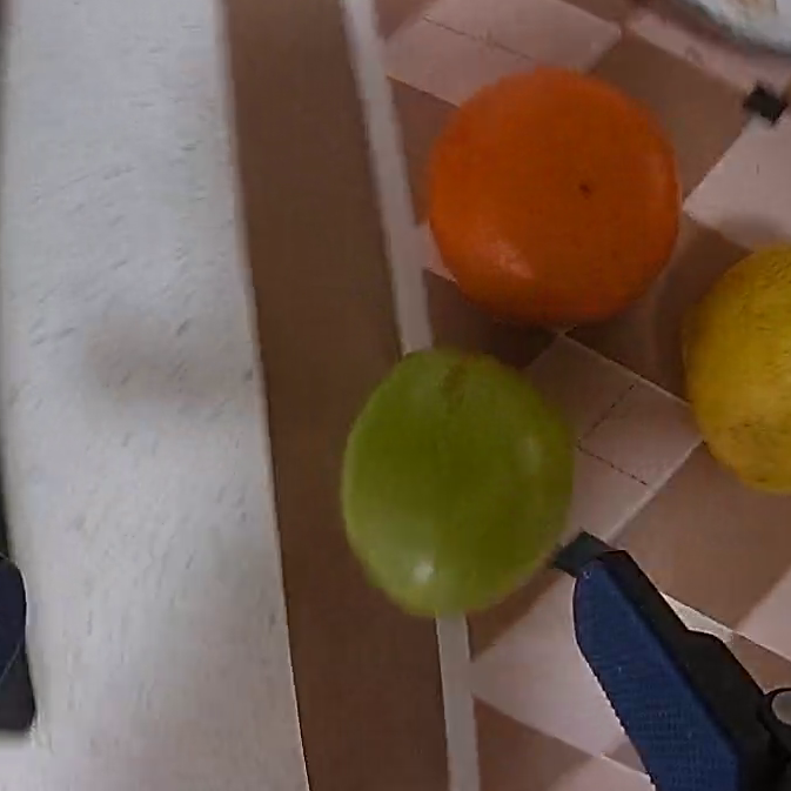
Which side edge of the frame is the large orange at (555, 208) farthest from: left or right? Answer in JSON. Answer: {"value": "left"}
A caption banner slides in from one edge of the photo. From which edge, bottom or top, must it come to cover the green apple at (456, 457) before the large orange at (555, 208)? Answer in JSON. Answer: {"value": "bottom"}
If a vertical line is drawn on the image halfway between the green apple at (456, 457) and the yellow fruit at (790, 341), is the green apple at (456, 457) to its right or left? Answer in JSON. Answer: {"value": "left"}
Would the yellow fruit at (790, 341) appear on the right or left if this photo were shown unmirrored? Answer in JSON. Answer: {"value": "right"}
